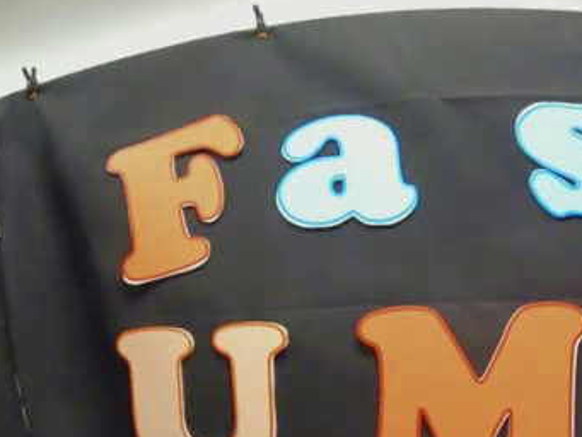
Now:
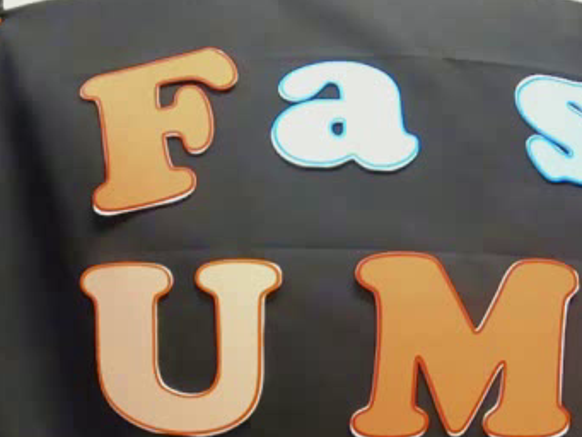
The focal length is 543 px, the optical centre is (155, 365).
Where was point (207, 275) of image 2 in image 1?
[222, 338]
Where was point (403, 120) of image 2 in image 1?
[401, 170]
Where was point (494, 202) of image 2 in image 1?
[496, 245]
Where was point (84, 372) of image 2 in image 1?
[124, 426]
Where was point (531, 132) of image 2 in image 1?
[534, 166]
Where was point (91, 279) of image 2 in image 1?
[124, 342]
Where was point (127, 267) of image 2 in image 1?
[153, 331]
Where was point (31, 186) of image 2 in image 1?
[72, 255]
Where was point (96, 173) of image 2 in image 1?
[124, 243]
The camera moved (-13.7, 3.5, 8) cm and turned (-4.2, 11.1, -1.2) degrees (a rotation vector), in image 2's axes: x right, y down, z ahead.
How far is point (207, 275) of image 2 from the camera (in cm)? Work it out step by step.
In image 1: (222, 338)
Lens distortion: too large to triangulate
Depth ≈ 82.8 cm
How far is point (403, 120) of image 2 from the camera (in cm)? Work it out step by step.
In image 1: (401, 170)
Lens distortion: too large to triangulate
Depth ≈ 72.0 cm
